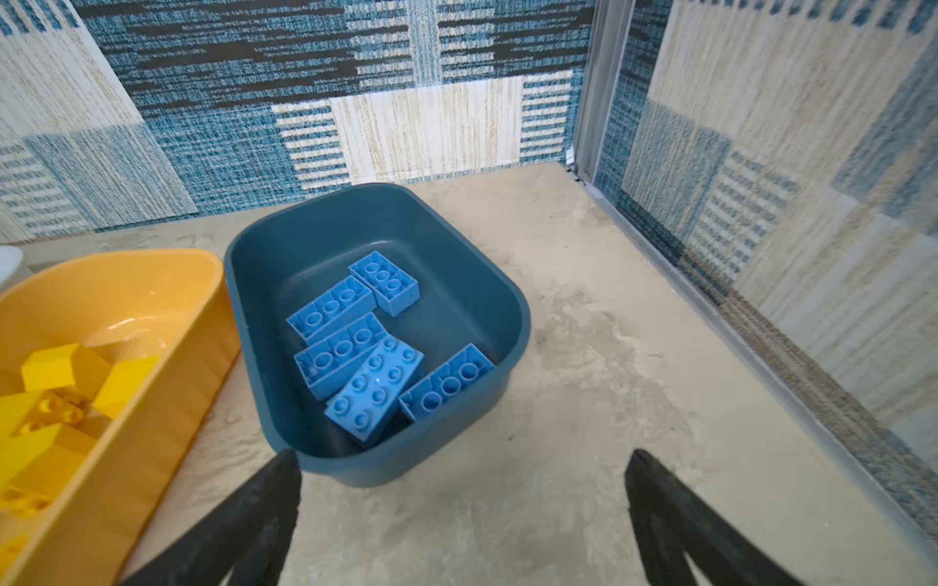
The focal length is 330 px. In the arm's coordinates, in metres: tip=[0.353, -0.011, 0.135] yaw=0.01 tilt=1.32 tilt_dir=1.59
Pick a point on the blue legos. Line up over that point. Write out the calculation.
Blue legos: pixel (370, 365)
Going straight down, the gripper lands at: (473, 574)
Gap right in the picture ≈ -0.063 m
Gap up in the picture ≈ 0.095 m
Picture right, in the arm's axes = (cos(yaw), sin(yaw)) = (cos(0.01), sin(0.01)) = (1.000, 0.010)
Picture up, in the arm's axes = (-sin(yaw), cos(yaw)) = (-0.010, 1.000)
Move = gap right · picture right + gap up · picture up = -0.063 · (1.000, 0.010) + 0.095 · (-0.010, 1.000) = (-0.064, 0.094) m
Target = tip + move = (0.353, -0.011) + (-0.064, 0.094) = (0.289, 0.083) m
Length of the move = √((-0.064)² + 0.094²) = 0.114 m
Lined up to begin with (within 0.02 m)? 0.114 ≥ 0.02, so no
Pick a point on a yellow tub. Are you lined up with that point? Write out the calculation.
Yellow tub: pixel (152, 406)
Going straight down, the gripper lands at: (473, 574)
Gap right in the picture ≈ -0.176 m
Gap up in the picture ≈ 0.063 m
Picture right, in the arm's axes = (cos(yaw), sin(yaw)) = (cos(0.01), sin(0.01)) = (1.000, 0.010)
Picture up, in the arm's axes = (-sin(yaw), cos(yaw)) = (-0.010, 1.000)
Move = gap right · picture right + gap up · picture up = -0.176 · (1.000, 0.010) + 0.063 · (-0.010, 1.000) = (-0.177, 0.061) m
Target = tip + move = (0.353, -0.011) + (-0.177, 0.061) = (0.176, 0.050) m
Length of the move = √((-0.177)² + 0.061²) = 0.187 m
Lined up (within 0.02 m)? 0.187 ≥ 0.02, so no
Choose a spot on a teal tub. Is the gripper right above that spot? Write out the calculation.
Teal tub: pixel (457, 264)
Going straight down, the gripper lands at: (473, 574)
Gap right in the picture ≈ -0.005 m
Gap up in the picture ≈ 0.183 m
Picture right, in the arm's axes = (cos(yaw), sin(yaw)) = (cos(0.01), sin(0.01)) = (1.000, 0.010)
Picture up, in the arm's axes = (-sin(yaw), cos(yaw)) = (-0.010, 1.000)
Move = gap right · picture right + gap up · picture up = -0.005 · (1.000, 0.010) + 0.183 · (-0.010, 1.000) = (-0.007, 0.183) m
Target = tip + move = (0.353, -0.011) + (-0.007, 0.183) = (0.346, 0.172) m
Length of the move = √((-0.007)² + 0.183²) = 0.183 m
Lined up (within 0.02 m)? 0.183 ≥ 0.02, so no
